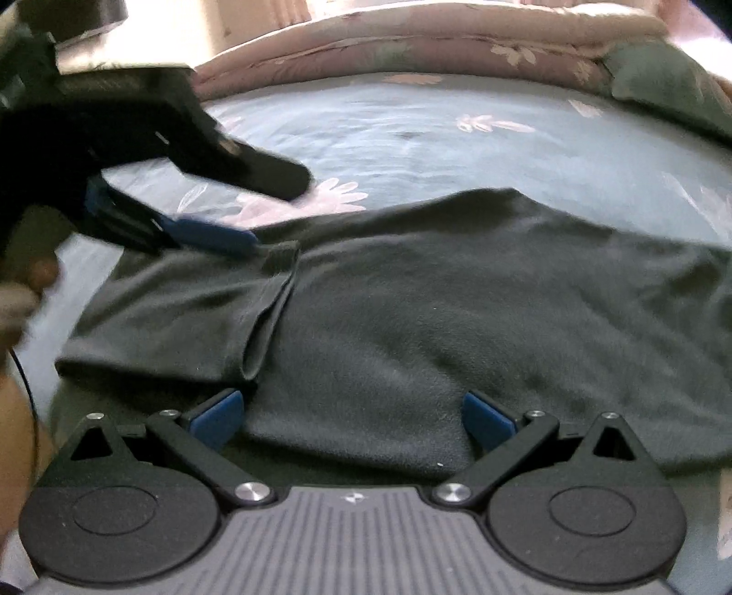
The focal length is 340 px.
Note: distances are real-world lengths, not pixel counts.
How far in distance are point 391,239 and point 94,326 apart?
24.3cm

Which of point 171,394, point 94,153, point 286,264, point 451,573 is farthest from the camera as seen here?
point 286,264

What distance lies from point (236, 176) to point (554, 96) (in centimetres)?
71.8

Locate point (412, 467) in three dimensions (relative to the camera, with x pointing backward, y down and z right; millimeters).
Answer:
(-131, 64, 23)

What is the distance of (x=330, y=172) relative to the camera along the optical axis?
0.34m

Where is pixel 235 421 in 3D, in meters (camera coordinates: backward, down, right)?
(-0.120, 0.041, -0.046)

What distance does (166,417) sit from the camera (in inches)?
3.32

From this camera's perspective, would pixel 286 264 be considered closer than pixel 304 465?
No

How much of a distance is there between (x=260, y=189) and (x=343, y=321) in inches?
3.44

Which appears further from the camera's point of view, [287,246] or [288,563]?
[287,246]

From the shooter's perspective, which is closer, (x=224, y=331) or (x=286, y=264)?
(x=224, y=331)

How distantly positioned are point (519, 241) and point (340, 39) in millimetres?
922

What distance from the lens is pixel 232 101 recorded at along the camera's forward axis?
81.4 centimetres

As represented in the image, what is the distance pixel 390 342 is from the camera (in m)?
0.17

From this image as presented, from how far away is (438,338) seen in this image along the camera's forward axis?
173 millimetres

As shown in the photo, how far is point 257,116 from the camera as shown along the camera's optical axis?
0.59 m

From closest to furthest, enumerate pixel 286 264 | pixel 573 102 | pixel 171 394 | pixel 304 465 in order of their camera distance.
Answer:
pixel 304 465, pixel 171 394, pixel 286 264, pixel 573 102

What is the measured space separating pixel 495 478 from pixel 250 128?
25.26 inches

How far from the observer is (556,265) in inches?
7.65

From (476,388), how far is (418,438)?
0.04 meters

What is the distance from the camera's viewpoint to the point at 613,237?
203 millimetres

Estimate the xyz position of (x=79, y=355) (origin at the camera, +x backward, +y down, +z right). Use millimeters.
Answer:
(-187, 30, -202)

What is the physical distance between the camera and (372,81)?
2.200 ft
